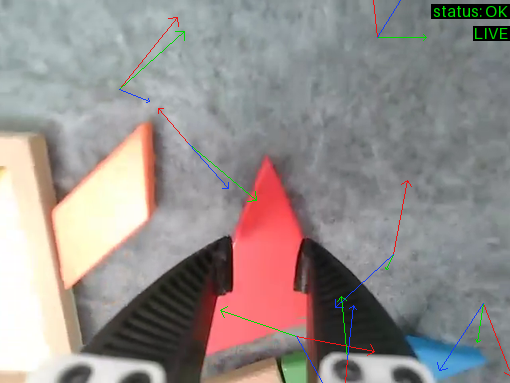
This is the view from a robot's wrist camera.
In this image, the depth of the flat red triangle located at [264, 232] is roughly 13.7 cm.
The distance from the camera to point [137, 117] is 12.8 cm.
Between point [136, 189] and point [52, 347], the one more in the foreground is point [136, 189].
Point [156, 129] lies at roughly 12.9 cm from the camera.
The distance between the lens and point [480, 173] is 13.0 cm.
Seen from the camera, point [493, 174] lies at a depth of 13.0 cm.
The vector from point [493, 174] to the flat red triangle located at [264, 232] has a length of 8.6 cm.
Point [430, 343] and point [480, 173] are 7.2 cm apart.
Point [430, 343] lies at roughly 14.8 cm from the camera.
